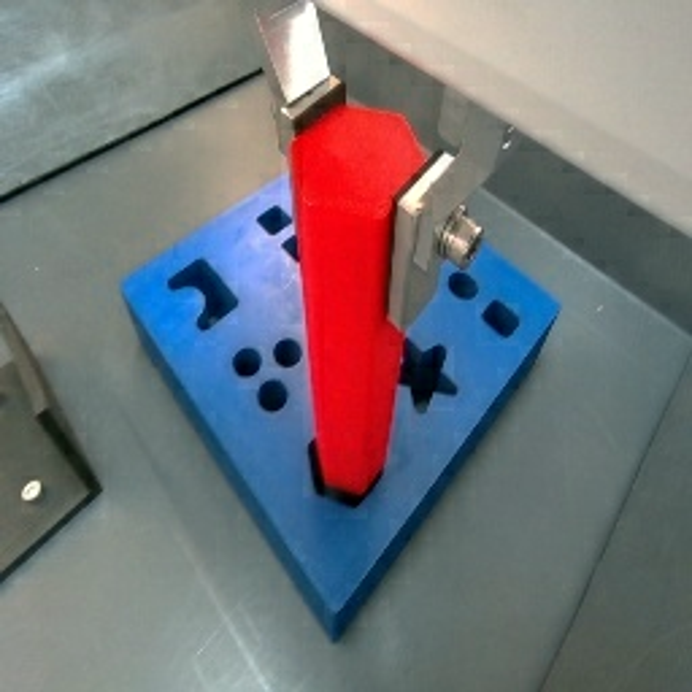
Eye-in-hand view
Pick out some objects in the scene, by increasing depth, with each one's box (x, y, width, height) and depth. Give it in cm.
- black metal plate: [0, 351, 100, 230], 28.9 cm
- blue block with holes: [122, 178, 438, 460], 34.0 cm

